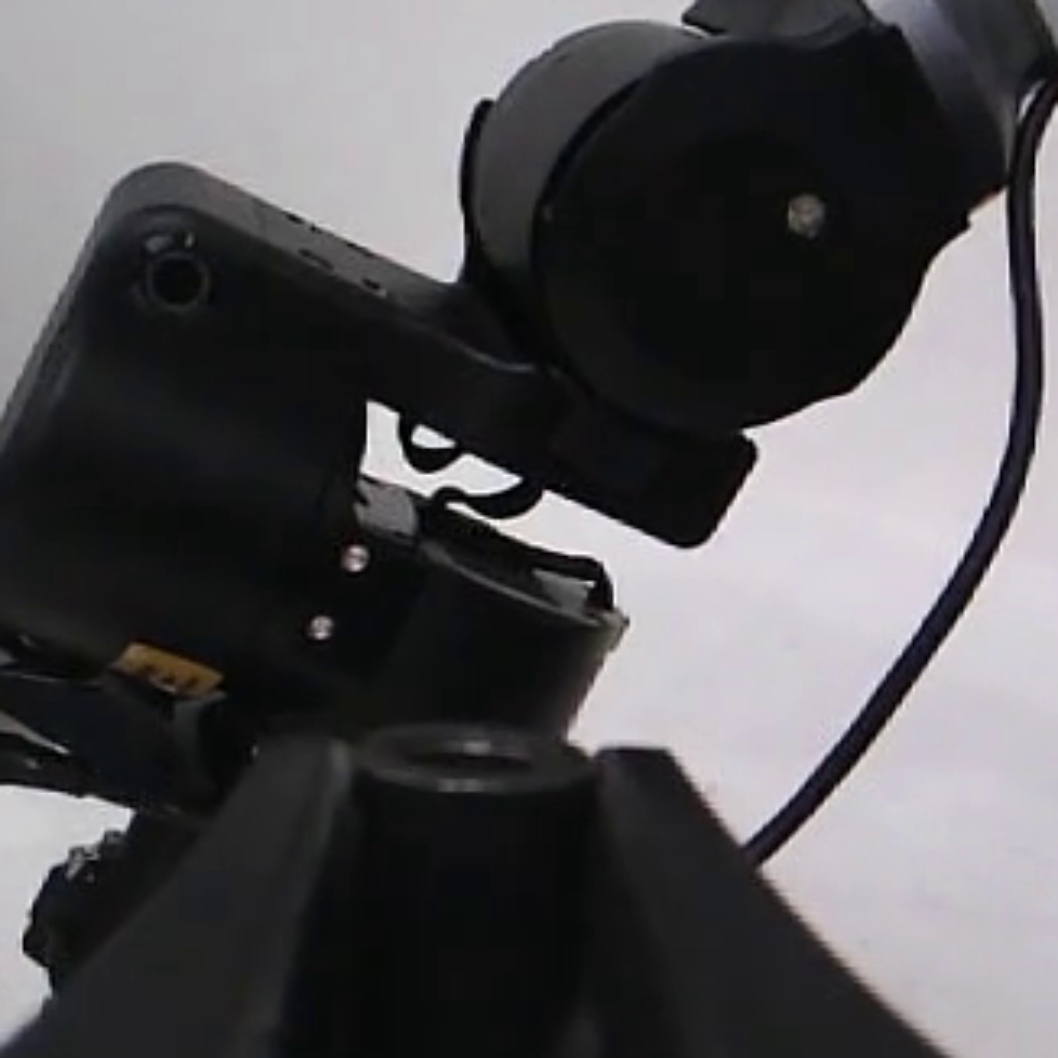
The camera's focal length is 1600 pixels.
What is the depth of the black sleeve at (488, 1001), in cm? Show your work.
Physical size ≈ 1.5 cm
Edges: (352, 994), (582, 1007)
Size in pixels = √((582 − 352)² + (1007 − 994)²) = 230 px
Depth = focal length × physical size / size in pixels = 1600 × 1.5 / 230 = 10.4 cm
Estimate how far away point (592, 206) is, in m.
0.249
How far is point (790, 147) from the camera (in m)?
0.250
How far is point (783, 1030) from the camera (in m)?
0.080
